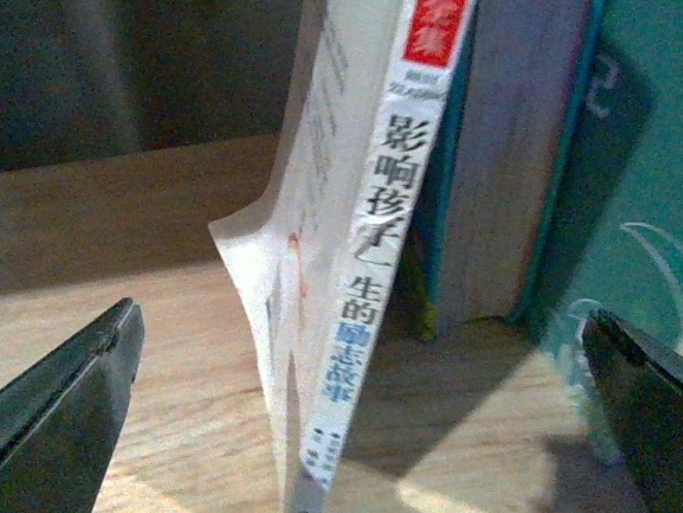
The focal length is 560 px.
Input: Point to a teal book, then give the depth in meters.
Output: (668, 116), 0.134 metres
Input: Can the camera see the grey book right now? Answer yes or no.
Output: yes
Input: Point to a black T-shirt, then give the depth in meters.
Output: This photo doesn't show any black T-shirt.
